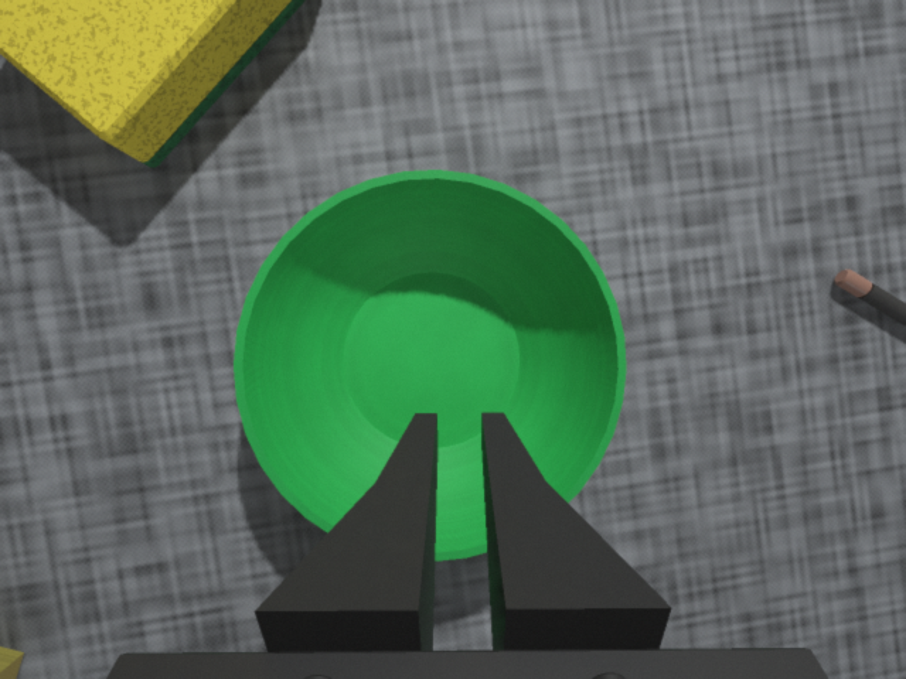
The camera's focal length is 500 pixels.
**Operator question: is the bowl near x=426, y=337 to the gripper's left in this view?**
Yes.

**Operator question: is point x=71, y=572 to the gripper's left in this view?**
Yes.

**Operator question: is point x=313, y=266 to the gripper's left in this view?**
Yes.

**Operator question: is point x=333, y=26 to the gripper's left in this view?**
Yes.

**Along the approach direction, how far must the gripper still advance to reach the bowl (centimeters)? Number only.**
8.6

**Say whether I should move up or down, in my camera's view, to point at point x=71, y=572.**
down

**What vertical correction in the tool frame aligns the tool tip with point x=333, y=26 (centimeters)? Number only. Use signs: + is up.**
9.2

**Up or down in my own frame, to aim at point x=313, y=266?**
up

